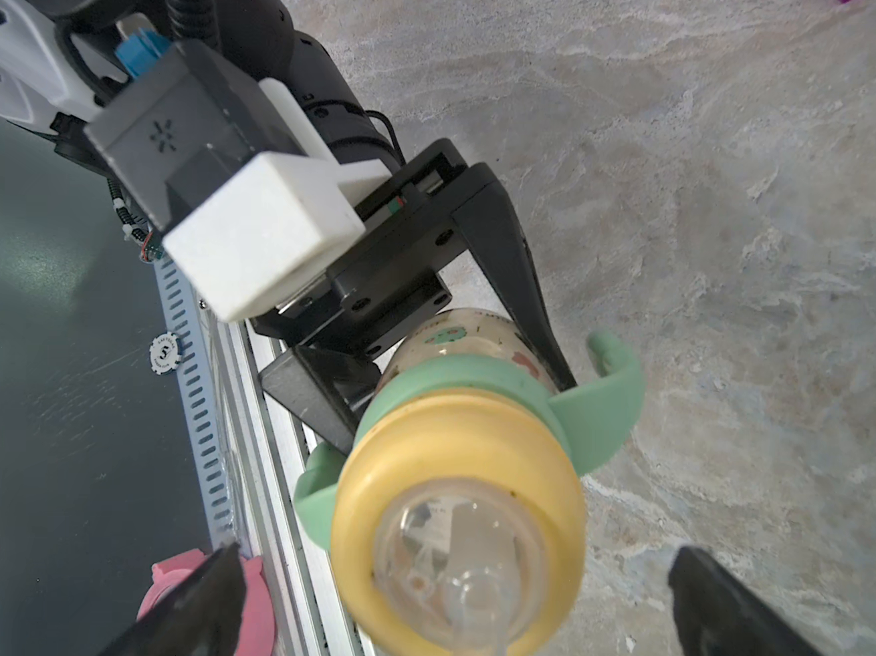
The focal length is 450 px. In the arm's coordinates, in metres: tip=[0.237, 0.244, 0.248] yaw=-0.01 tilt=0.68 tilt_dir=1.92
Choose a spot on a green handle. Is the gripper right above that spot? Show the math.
Green handle: pixel (597, 411)
Spot straight below the gripper: (472, 574)
Offset right in the picture ≈ 0.026 m
Offset up in the picture ≈ 0.031 m
Picture right, in the arm's axes = (cos(yaw), sin(yaw)) = (cos(-0.01), sin(-0.01)) = (1.000, -0.010)
Picture up, in the arm's axes = (-sin(yaw), cos(yaw)) = (0.010, 1.000)
Move = offset right × picture right + offset up × picture up = 0.026 × (1.000, -0.010) + 0.031 × (0.010, 1.000) = (0.026, 0.031) m
Target = tip + move = (0.237, 0.244) + (0.026, 0.031) = (0.263, 0.275) m
Length of the move = √(0.026² + 0.031²) = 0.040 m
Lined up (within 0.02 m)? 0.040 ≥ 0.02, so no
